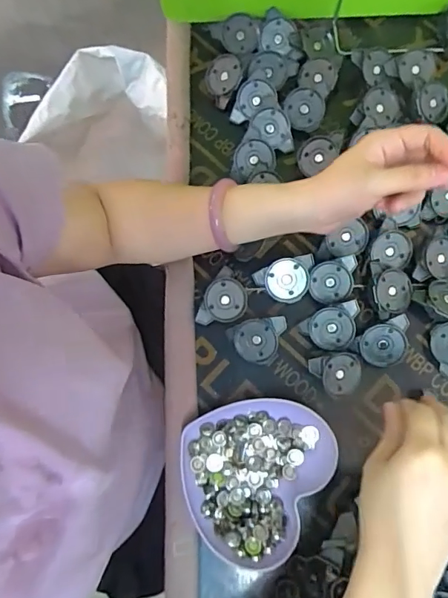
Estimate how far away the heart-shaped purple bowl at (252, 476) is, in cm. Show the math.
Opposite edges: (259, 399), (259, 571)
True size ≈ 16.0 cm
Size in the image = 571 - 399 = 172 px
Focal length ≈ 460 px
Distance = focal length × true size / size in the image = 460 × 16.0 / 172 = 42.8 cm
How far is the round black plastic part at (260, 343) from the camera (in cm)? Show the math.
Opposite edges: (227, 330), (286, 330)
True size ≈ 5.9 cm
Size in the image = 286 - 227 = 59 px
Distance = focal length × true size / size in the image = 460 × 5.9 / 59 = 46.0 cm
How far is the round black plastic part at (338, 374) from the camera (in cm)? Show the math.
Opposite edges: (308, 370), (361, 370)
True size ≈ 5.2 cm
Size in the image = 361 - 308 = 53 px
Distance = focal length × true size / size in the image = 460 × 5.2 / 53 = 45.1 cm
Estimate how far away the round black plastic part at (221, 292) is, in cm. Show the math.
Opposite edges: (224, 266), (224, 323)
True size ≈ 5.8 cm
Size in the image = 323 - 266 = 57 px
Distance = focal length × true size / size in the image = 460 × 5.8 / 57 = 46.8 cm
